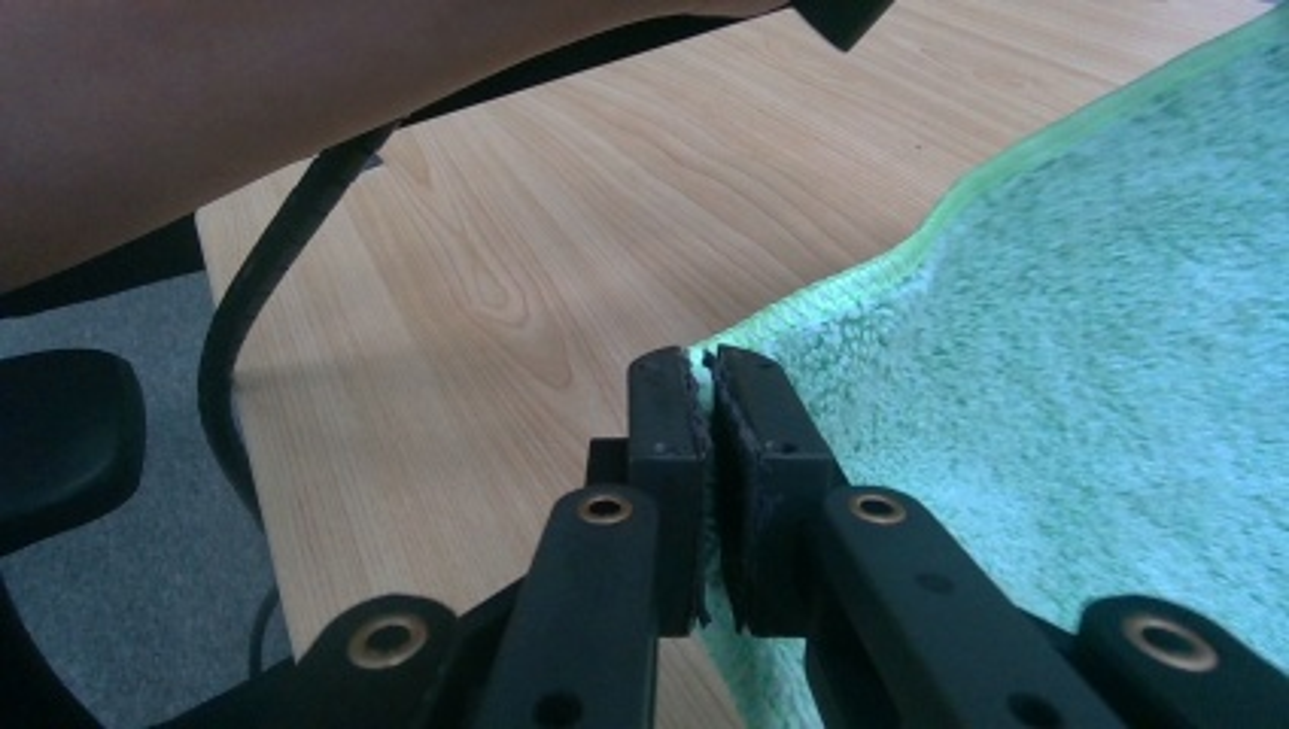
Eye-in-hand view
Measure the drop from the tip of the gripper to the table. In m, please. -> 0.078 m
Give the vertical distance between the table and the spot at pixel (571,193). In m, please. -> 0.000 m
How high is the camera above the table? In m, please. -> 0.167 m
